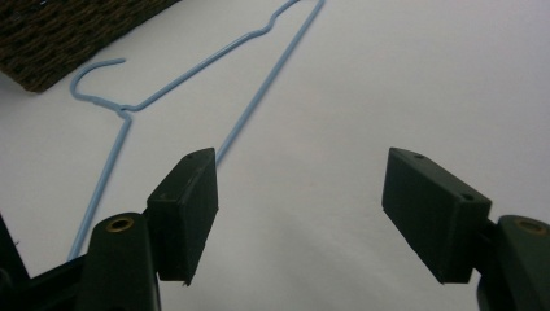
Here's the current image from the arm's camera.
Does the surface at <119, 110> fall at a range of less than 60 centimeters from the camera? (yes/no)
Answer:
yes
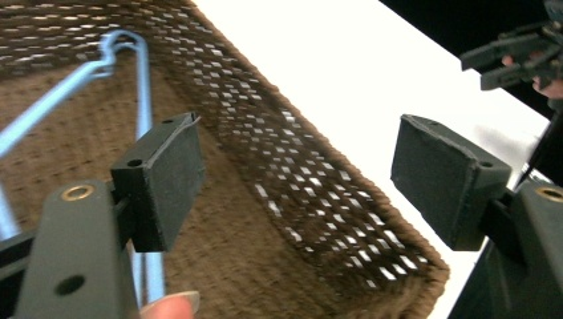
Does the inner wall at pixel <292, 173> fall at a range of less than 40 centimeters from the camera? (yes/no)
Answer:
yes
